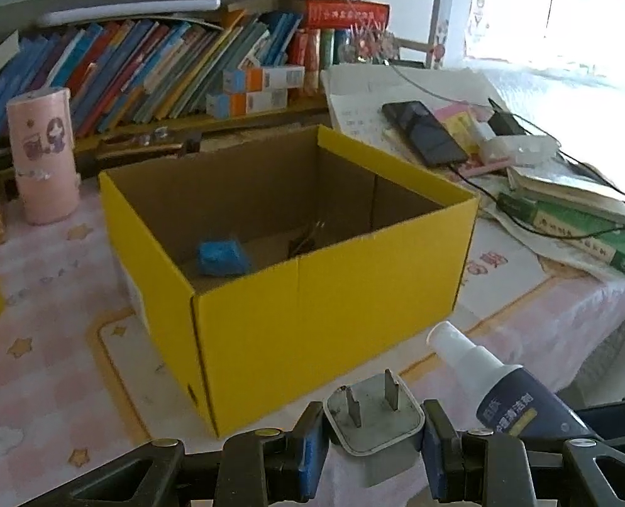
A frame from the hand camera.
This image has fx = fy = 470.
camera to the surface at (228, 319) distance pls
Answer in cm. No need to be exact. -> That's 24 cm.
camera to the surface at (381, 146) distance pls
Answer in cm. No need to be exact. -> That's 70 cm.
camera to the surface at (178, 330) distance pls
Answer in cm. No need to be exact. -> That's 27 cm.
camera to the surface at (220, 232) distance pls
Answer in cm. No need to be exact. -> That's 47 cm.
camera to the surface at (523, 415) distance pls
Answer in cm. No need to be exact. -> That's 17 cm.
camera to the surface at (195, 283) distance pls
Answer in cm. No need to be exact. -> That's 43 cm.
